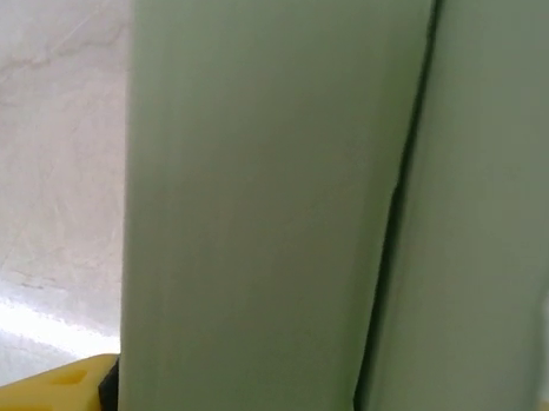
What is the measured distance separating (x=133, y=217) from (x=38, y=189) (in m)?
0.116

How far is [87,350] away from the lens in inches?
6.86

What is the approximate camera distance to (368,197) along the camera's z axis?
0.204 ft

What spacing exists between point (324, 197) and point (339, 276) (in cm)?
1.1

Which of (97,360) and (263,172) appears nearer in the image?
(263,172)

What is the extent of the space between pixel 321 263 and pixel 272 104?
0.022 meters

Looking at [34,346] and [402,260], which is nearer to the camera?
[402,260]

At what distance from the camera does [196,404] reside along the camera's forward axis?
0.226ft

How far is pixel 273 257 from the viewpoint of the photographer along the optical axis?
0.064 m

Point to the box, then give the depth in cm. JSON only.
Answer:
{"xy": [260, 211], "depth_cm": 6.2}

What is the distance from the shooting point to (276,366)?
0.068 metres

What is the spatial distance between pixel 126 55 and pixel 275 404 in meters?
0.124

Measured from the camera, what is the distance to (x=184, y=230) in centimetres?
6.2

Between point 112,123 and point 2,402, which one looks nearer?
point 2,402

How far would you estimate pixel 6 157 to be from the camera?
153 mm

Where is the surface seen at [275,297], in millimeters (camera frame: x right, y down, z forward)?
(0, 13, 65)

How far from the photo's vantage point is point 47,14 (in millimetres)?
144

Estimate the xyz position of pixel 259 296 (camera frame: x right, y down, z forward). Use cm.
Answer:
(-0.2, 1.3, 6.5)
